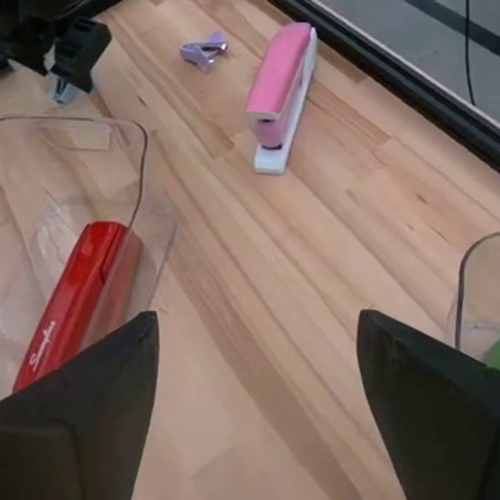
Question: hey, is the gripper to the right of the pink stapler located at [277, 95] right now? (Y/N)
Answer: N

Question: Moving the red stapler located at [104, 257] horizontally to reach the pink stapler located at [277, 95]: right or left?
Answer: right

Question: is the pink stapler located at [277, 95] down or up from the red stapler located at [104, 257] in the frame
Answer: up

